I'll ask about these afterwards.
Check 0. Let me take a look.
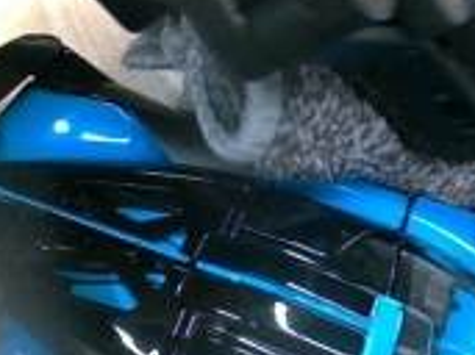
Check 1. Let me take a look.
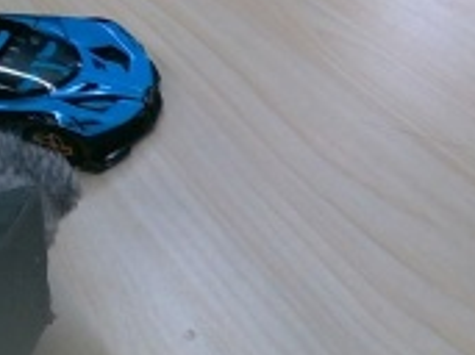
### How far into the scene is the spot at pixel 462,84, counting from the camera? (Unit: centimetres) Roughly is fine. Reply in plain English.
From the viewpoint of this photo, the spot at pixel 462,84 is 28 cm away.

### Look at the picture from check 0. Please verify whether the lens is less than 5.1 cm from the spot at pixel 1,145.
no

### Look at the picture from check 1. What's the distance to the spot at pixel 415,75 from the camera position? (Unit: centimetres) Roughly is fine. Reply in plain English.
Measured from the camera, the spot at pixel 415,75 is 28 cm away.

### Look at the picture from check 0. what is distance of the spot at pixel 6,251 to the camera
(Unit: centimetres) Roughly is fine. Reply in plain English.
The spot at pixel 6,251 has a depth from the camera of 10 cm.

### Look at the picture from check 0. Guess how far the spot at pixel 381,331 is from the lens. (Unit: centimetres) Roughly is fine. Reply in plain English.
The range from the camera to the spot at pixel 381,331 is 9 cm.

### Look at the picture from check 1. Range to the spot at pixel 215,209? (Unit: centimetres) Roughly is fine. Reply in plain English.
The distance from the camera to the spot at pixel 215,209 is 23 cm.

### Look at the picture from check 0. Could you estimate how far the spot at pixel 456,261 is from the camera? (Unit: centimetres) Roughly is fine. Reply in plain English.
The estimated depth of the spot at pixel 456,261 from the camera is 10 cm.

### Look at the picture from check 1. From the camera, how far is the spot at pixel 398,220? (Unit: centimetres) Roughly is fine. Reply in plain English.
The spot at pixel 398,220 sits 23 cm from the camera.

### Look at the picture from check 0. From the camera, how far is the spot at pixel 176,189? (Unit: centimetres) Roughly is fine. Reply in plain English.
From where the picture was taken, the spot at pixel 176,189 is about 10 cm away.

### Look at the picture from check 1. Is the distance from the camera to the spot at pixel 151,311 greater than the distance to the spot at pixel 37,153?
yes

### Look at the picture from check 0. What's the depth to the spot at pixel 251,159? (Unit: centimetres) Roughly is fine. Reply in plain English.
The photo places the spot at pixel 251,159 at a depth of 10 cm.

